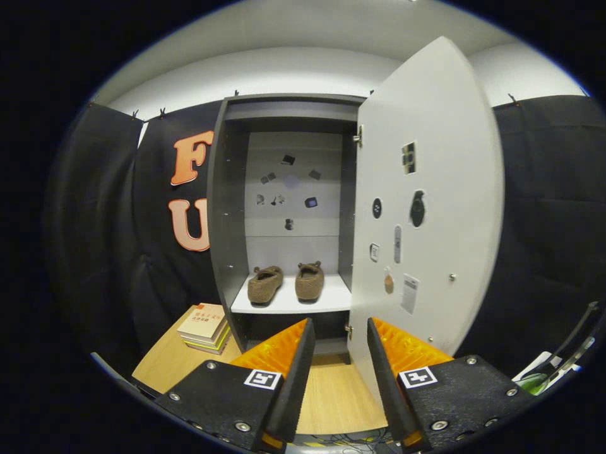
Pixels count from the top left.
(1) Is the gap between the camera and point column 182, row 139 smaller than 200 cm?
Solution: Yes
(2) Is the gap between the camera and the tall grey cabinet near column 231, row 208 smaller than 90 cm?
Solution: Yes
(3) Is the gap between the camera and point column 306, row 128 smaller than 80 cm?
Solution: Yes
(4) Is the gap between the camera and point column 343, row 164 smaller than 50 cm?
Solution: No
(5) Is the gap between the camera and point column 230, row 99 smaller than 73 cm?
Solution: Yes
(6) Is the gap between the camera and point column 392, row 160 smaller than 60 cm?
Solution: Yes
